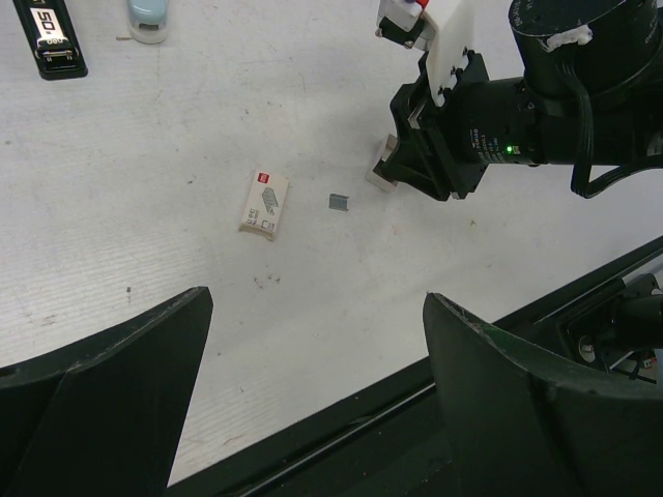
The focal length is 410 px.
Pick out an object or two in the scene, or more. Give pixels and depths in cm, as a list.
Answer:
- small box (263, 204): 33.5 cm
- stapler (50, 41): 28.8 cm

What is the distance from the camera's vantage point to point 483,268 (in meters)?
0.439

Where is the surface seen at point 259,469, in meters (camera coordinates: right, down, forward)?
(-0.054, 0.168, 0.313)

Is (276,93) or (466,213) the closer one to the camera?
(276,93)

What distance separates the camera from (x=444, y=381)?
0.121 metres

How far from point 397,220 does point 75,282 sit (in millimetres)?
280

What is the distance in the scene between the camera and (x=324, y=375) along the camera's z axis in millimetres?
347

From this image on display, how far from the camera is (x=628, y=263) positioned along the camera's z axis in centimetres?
54.3

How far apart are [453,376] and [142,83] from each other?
0.337 metres

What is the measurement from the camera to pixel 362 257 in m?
0.382

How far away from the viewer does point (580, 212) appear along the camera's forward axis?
52.1 centimetres

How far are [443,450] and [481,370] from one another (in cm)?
33.3

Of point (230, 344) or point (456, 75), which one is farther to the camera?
point (230, 344)

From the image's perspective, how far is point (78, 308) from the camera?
0.284 meters

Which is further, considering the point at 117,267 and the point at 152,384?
the point at 117,267

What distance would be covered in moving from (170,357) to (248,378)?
22.0cm

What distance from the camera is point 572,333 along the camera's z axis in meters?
0.458

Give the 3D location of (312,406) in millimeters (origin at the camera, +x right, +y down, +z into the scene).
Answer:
(-14, 127, 337)
